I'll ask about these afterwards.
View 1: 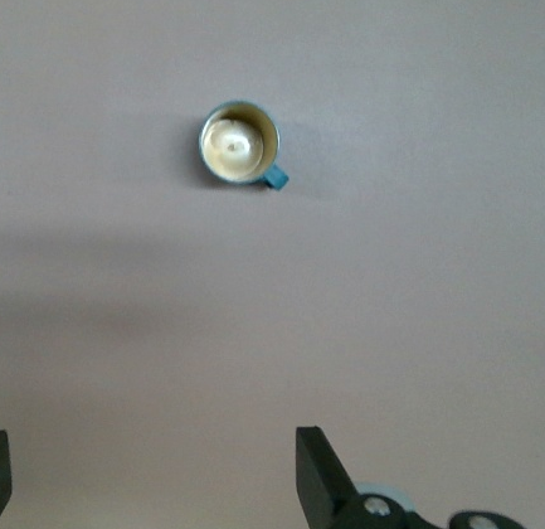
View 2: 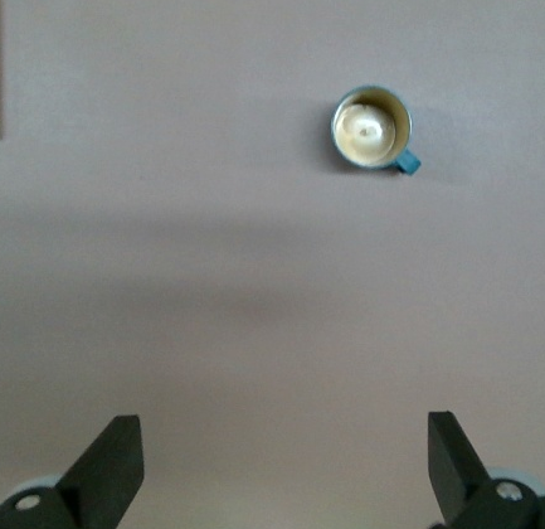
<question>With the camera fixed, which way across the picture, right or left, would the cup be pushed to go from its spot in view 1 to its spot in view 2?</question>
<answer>Right.</answer>
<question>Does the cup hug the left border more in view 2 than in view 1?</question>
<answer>No.</answer>
